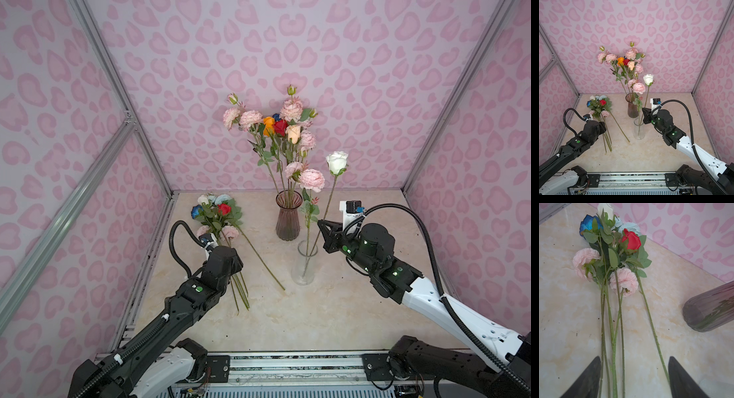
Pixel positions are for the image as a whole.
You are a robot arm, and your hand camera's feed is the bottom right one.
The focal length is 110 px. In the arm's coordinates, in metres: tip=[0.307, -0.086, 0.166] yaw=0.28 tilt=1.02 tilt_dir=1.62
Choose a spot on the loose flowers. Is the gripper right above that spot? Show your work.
Loose flowers: at (613, 258)
Spot straight below the gripper: (606, 365)
Offset right in the image ≈ -0.015 m (measured in the arm's xy plane; from this camera angle, the point appears right of the landing spot)
Offset up in the image ≈ 0.208 m
Image right, in the arm's axes = (cos(yaw), sin(yaw)) = (cos(0.28), sin(0.28)) = (0.961, 0.276)
Image up, in the arm's axes = (-sin(yaw), cos(yaw)) = (-0.276, 0.961)
Move = offset right * image right + offset up * image up = -0.015 * (0.961, 0.276) + 0.208 * (-0.276, 0.961) = (-0.072, 0.196) m
Target = tip + move = (0.307, -0.086) + (-0.072, 0.196) = (0.235, 0.110) m
Distance to move = sqrt((-0.072)^2 + 0.196^2) = 0.209 m
Lined up (within 0.02 m)? 0.209 >= 0.02, so no
